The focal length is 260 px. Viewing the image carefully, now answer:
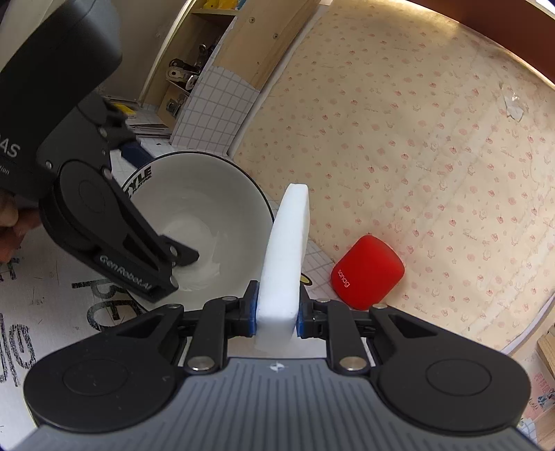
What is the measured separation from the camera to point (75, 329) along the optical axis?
0.380ft

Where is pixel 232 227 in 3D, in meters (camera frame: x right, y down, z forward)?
(-0.032, 0.000, 0.178)

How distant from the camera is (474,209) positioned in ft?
0.864

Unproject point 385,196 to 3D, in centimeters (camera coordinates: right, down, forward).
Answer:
(15.0, -4.2, 34.1)

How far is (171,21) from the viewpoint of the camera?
395mm

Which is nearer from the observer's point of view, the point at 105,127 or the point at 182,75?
the point at 105,127

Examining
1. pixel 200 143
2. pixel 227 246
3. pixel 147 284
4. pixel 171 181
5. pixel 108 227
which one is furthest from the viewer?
pixel 200 143

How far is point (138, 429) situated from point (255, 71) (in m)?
0.502

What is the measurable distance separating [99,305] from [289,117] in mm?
400

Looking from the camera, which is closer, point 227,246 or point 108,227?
point 108,227

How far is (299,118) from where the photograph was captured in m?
0.412

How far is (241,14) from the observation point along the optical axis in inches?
12.21

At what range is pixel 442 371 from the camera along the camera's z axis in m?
0.047

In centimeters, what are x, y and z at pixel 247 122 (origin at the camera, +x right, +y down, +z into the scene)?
(-6.1, -20.8, 48.7)

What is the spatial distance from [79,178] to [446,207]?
0.367m

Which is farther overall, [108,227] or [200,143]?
[200,143]

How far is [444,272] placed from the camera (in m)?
0.292

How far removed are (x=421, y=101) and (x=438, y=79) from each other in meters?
0.048

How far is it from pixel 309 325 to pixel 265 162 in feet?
1.331

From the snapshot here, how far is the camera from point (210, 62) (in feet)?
1.144

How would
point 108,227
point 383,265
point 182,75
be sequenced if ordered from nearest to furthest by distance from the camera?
point 108,227
point 383,265
point 182,75

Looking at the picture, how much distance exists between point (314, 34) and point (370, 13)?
0.380ft

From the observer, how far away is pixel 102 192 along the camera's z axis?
10.6cm
